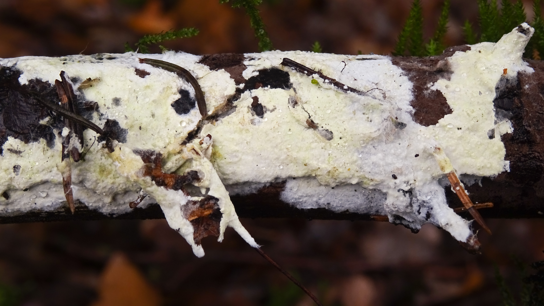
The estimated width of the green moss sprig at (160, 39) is 0.5 cm.
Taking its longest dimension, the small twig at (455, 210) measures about 2.5 cm.
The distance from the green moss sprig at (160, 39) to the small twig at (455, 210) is 8.4 cm.
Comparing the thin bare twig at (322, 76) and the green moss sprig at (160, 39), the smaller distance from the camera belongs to the thin bare twig.
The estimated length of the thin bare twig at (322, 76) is 2.0 cm.
